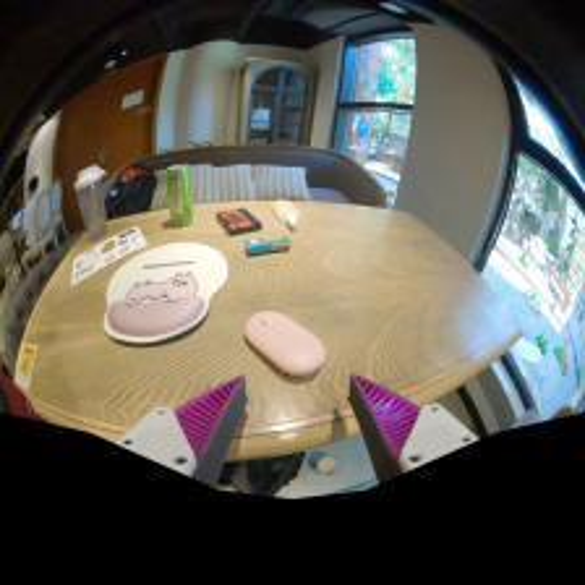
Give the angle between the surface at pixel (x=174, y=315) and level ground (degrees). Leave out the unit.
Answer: 13
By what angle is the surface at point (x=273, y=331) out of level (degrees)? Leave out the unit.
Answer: 6
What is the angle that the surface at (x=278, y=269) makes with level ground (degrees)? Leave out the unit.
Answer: 0
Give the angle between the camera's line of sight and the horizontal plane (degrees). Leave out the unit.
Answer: 41
